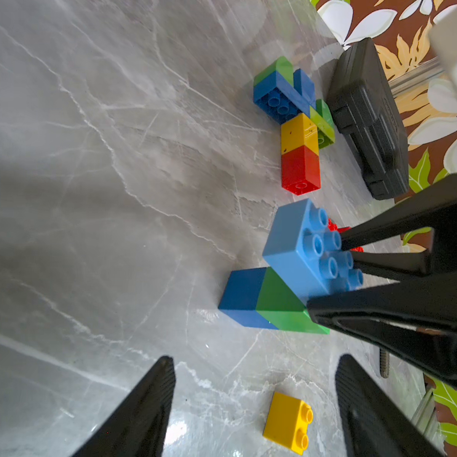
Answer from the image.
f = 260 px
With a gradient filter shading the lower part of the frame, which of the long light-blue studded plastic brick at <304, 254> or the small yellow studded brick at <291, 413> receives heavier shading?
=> the small yellow studded brick
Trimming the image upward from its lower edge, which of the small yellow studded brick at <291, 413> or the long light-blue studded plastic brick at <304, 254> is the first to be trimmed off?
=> the small yellow studded brick
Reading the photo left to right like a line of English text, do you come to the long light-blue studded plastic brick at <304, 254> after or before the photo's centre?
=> after
